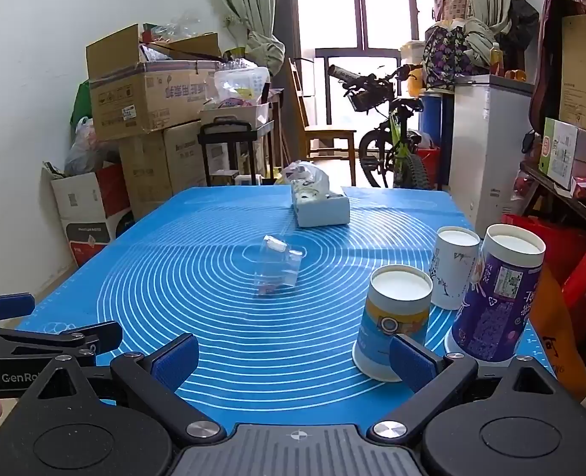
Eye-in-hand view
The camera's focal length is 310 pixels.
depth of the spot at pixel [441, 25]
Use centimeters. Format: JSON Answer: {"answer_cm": 161.2}
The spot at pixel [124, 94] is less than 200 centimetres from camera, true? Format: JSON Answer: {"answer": true}
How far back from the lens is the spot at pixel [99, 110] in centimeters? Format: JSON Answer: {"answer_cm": 86.8}
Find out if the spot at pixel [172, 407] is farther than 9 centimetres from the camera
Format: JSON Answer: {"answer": false}
